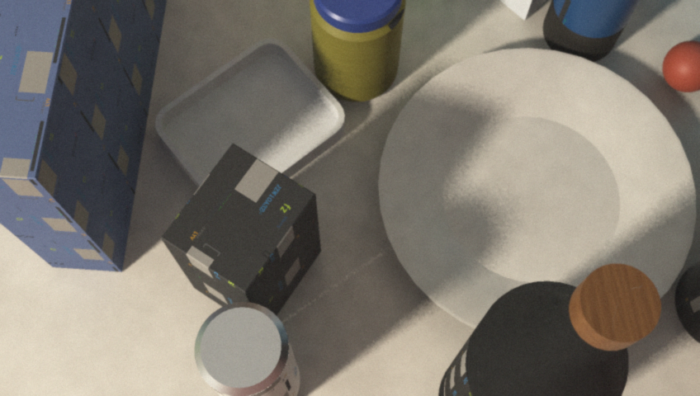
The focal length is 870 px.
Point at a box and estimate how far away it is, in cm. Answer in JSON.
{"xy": [246, 233], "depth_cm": 51.8}
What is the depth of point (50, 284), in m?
0.63
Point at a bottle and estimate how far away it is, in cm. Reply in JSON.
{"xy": [558, 337], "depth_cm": 36.0}
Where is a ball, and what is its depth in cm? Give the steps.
Pixel: (683, 67)
Edges: (681, 42), (681, 91)
Apparent size = 91 − 42 = 49 px
True size ≈ 3.7 cm
Distance from the camera = focal length × true size / apparent size = 870 × 3.7 / 49 = 65.7 cm
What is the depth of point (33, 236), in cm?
56.3
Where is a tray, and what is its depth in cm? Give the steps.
Pixel: (253, 114)
Edges: (185, 171), (317, 78)
Apparent size = √((317 − 185)² + (171 − 78)²) = 161 px
True size ≈ 12.3 cm
Distance from the camera = focal length × true size / apparent size = 870 × 12.3 / 161 = 66.5 cm
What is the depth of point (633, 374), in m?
0.61
